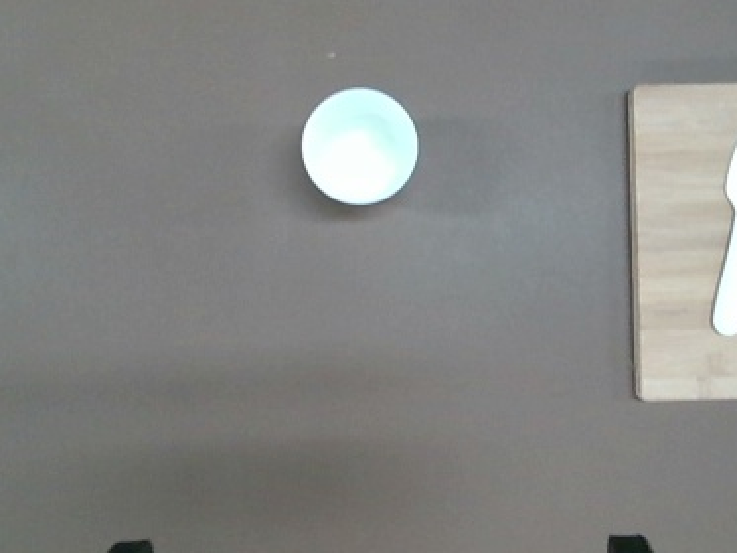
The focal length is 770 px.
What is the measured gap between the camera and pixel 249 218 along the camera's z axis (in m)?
0.596

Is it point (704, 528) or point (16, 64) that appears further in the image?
point (16, 64)

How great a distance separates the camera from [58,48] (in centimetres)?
60.6

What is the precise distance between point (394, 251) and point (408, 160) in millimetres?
86

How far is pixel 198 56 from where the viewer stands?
0.599m

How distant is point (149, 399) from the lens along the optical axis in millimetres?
601

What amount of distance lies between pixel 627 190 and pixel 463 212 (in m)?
0.127

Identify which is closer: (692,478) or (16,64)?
(692,478)

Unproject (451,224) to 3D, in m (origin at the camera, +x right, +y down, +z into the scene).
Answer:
(0.064, -0.040, 0.584)

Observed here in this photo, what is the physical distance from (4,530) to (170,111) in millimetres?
346

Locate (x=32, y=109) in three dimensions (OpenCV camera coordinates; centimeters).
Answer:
(-25.7, -12.9, 60.8)

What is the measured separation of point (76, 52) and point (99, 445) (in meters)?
0.303

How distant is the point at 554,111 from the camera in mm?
578

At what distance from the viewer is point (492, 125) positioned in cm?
58.2

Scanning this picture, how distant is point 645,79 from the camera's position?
0.572 m

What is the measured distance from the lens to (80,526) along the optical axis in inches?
23.79

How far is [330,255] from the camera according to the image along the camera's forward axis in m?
0.591

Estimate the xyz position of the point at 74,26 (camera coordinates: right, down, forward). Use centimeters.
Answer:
(-22.6, -19.3, 60.6)

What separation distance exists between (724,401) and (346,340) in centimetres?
29.4

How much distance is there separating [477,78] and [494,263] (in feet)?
0.471
